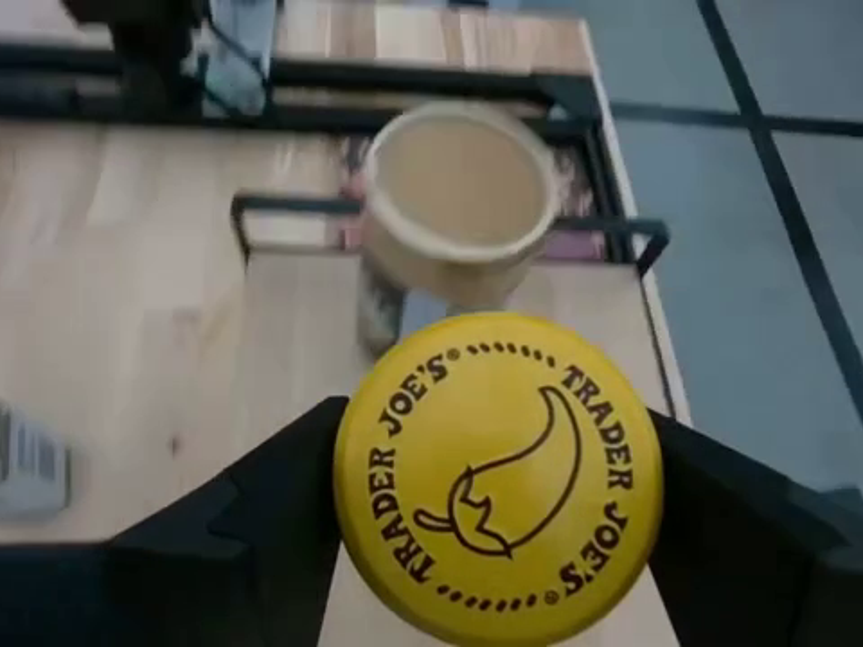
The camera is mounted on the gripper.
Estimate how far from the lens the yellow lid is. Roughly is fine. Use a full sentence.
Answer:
The yellow lid is at a depth of 3 in.
